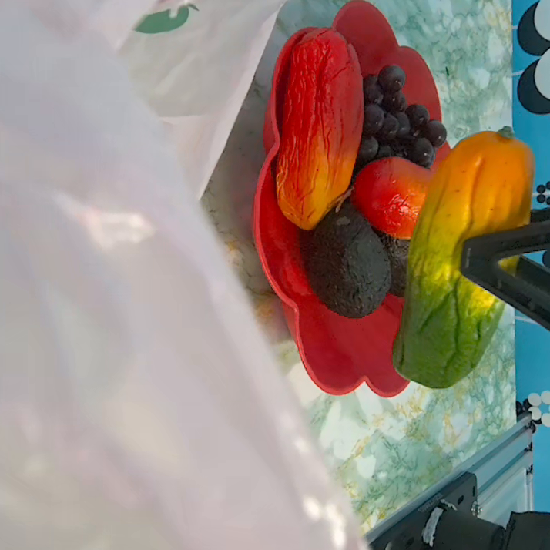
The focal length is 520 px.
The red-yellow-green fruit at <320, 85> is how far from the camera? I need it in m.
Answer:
0.298 m.
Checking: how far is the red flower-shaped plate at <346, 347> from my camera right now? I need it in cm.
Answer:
36.9 cm.
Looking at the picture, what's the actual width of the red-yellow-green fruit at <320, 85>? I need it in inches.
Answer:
2.0 in.
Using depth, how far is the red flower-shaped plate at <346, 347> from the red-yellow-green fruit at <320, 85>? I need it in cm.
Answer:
17.1 cm.
